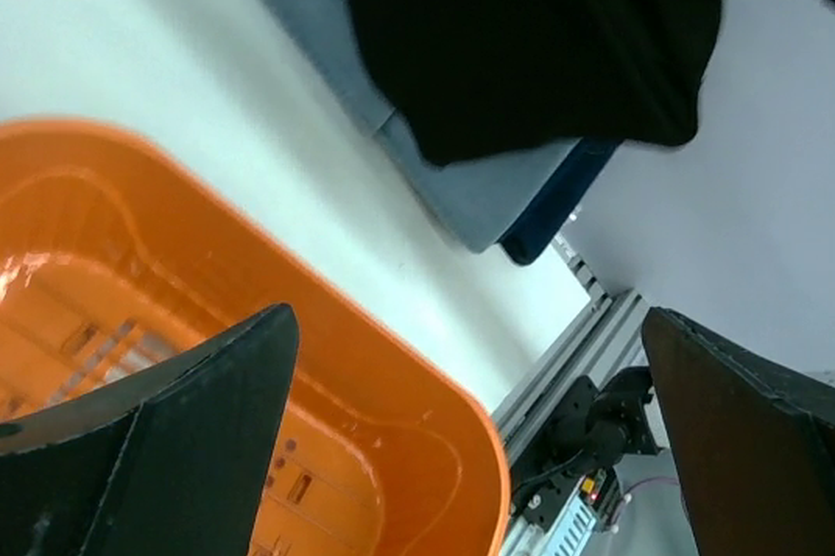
Prompt: how far is the basket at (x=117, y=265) away from the gripper tips
(Unit: inches)
Response: 15.9 inches, roughly.

